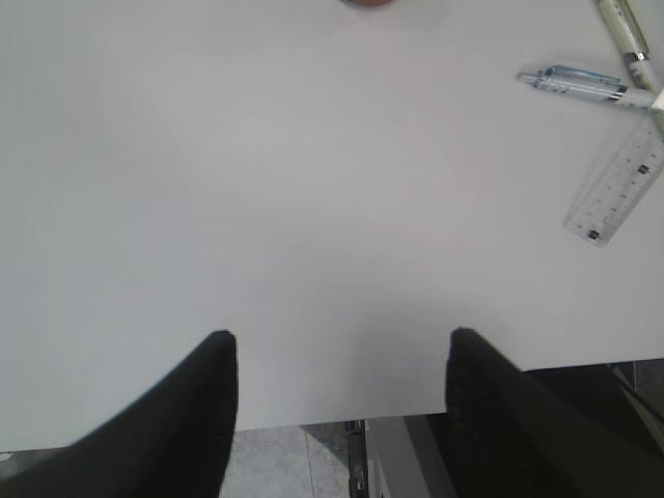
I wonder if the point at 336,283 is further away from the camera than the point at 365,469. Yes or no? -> no
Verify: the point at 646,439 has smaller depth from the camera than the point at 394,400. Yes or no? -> no
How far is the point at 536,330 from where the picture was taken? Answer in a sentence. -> The point at 536,330 sits 34.9 cm from the camera.
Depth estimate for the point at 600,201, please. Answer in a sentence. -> Looking through the camera, the point at 600,201 is about 33.7 cm away.
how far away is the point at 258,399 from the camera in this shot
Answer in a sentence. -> The depth of the point at 258,399 is 35.5 cm.
